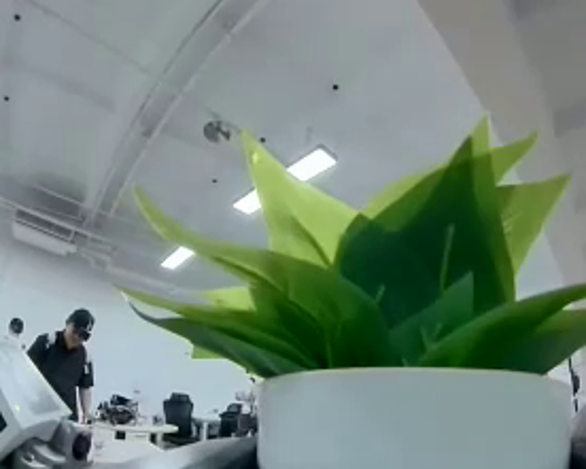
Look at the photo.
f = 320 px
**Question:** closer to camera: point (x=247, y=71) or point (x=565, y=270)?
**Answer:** point (x=565, y=270)

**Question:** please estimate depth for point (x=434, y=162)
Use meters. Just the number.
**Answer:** 3.42

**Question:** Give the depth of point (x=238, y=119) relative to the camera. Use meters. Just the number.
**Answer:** 3.35

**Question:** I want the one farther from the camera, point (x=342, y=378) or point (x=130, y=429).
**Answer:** point (x=130, y=429)

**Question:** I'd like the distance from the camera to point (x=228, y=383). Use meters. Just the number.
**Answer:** 5.97

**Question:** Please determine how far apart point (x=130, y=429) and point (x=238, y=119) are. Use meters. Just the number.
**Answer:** 3.34

